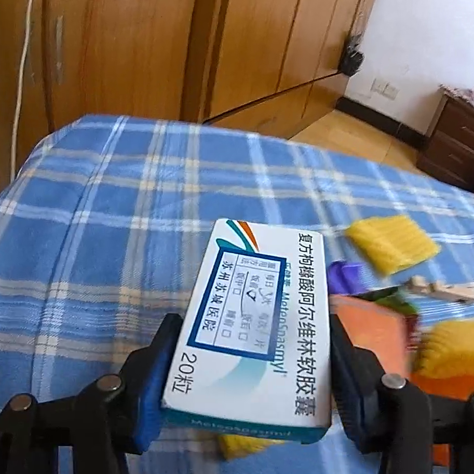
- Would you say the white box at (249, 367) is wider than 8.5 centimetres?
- no
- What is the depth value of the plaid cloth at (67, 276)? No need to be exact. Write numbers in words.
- eighteen centimetres
